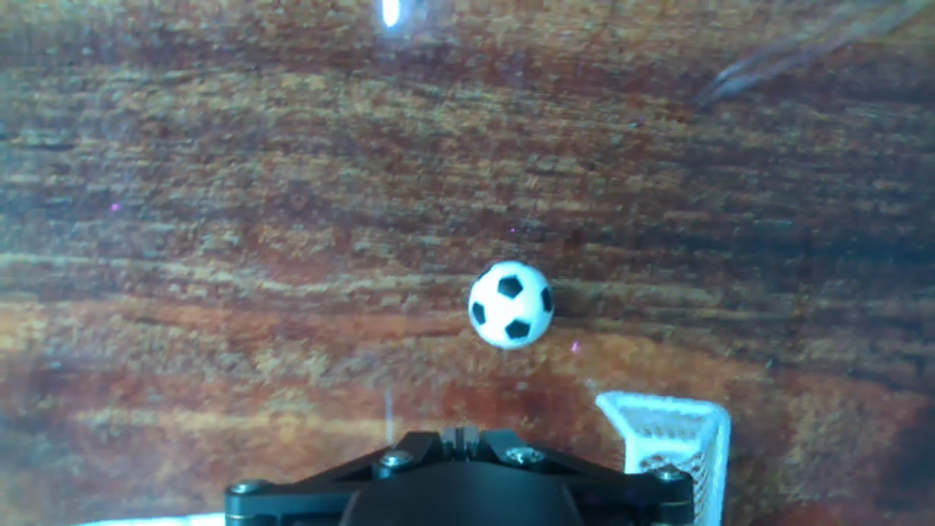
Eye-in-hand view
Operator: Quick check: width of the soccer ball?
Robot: ~1.4 in
